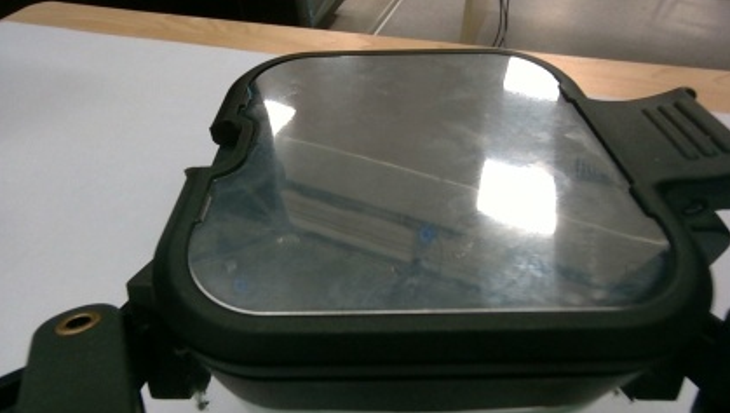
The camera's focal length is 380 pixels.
Please report the distance between the lens and point 246,25.
=> About 40.8 centimetres.
Give an estimate of the distance between point 119,20 and point 246,25.
=> About 16.0 centimetres.
How far from point 175,114 is point 40,288?
=> About 14.2 centimetres.
Who's farther from the camera here, point 67,93 or point 18,264?
=> Point 67,93.
